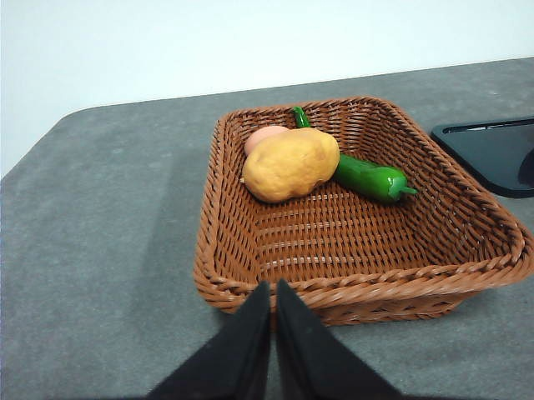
- less depth (the green cucumber vs the wicker basket): the wicker basket
- estimated width of the green cucumber: 3.2 cm
- the orange-yellow fruit camera depth: 32.8 cm
- distance camera to the black tray: 42.1 cm
